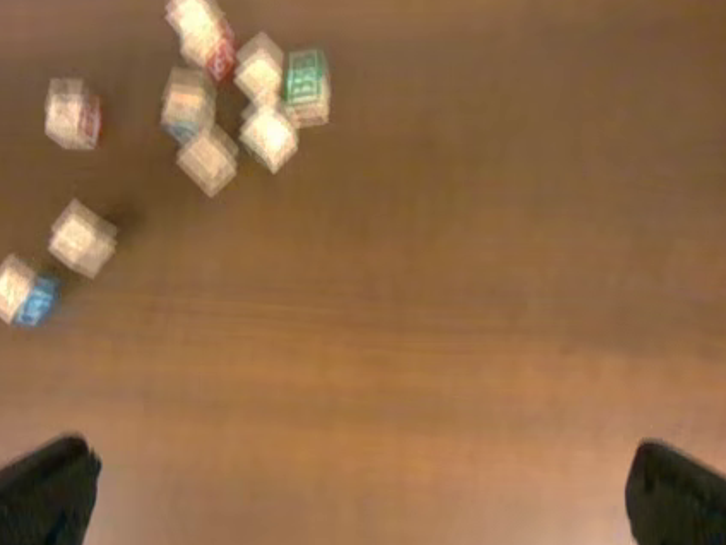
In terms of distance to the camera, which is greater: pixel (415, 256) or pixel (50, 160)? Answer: pixel (50, 160)
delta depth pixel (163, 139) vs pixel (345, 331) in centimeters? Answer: 6.5 cm
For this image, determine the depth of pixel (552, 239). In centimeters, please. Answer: 41.0 cm
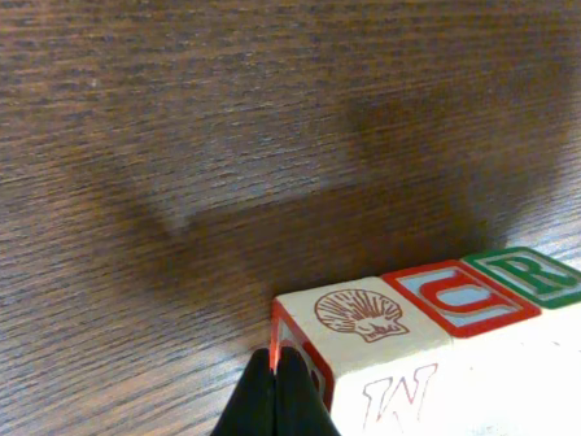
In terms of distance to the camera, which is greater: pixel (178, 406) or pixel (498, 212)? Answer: pixel (498, 212)
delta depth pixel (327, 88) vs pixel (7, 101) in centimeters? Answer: 2.5 cm
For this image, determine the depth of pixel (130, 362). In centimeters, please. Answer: 9.3 cm
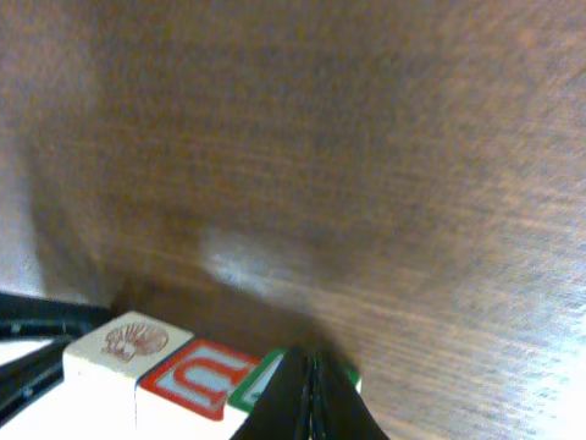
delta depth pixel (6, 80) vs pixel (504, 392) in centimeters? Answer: 5.6 cm
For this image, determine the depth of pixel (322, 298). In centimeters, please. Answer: 11.9 cm
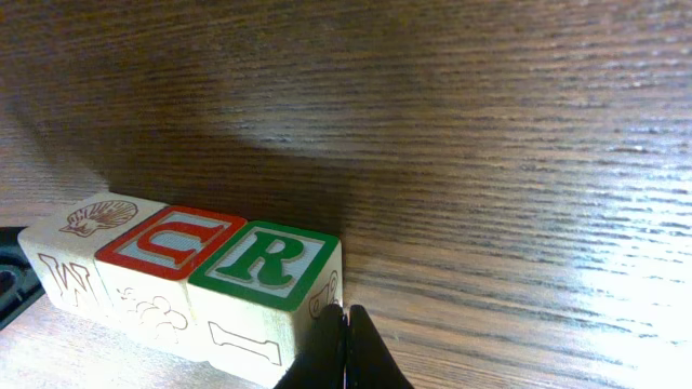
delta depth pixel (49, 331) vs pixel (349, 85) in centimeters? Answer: 12.9 cm
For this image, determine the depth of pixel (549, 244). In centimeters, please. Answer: 7.9 cm
